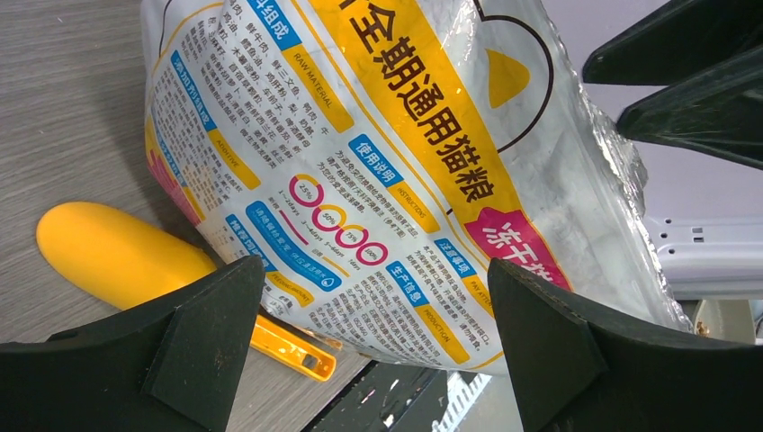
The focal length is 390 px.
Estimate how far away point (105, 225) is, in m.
0.256
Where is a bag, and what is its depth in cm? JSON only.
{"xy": [385, 148], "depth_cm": 17.7}
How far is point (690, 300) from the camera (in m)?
0.718
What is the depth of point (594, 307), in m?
0.092
